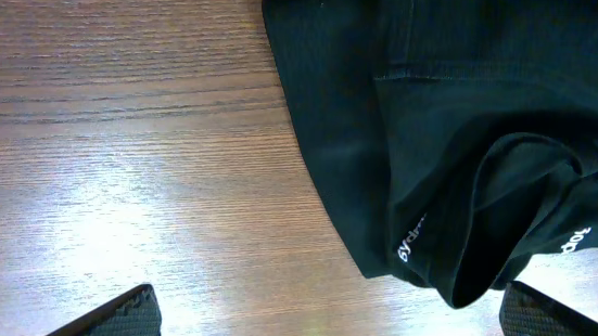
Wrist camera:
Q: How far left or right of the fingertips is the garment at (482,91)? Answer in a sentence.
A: The TCP must translate sideways to align with the garment at (482,91), by 7.8 centimetres to the right.
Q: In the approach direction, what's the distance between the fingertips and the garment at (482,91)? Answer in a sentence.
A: In the pointing direction, the distance still to close between the jaws and the garment at (482,91) is 11.2 centimetres.
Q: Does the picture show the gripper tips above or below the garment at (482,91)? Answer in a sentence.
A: The gripper tips appear below the garment at (482,91) in the picture.
